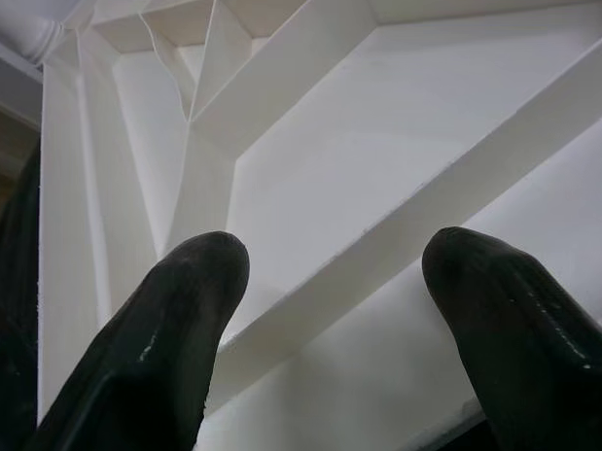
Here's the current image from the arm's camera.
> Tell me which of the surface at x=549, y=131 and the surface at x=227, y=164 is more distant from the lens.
the surface at x=227, y=164
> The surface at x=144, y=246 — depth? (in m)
0.198 m
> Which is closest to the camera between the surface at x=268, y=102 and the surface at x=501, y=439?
the surface at x=501, y=439
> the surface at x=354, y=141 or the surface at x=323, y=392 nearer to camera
the surface at x=323, y=392
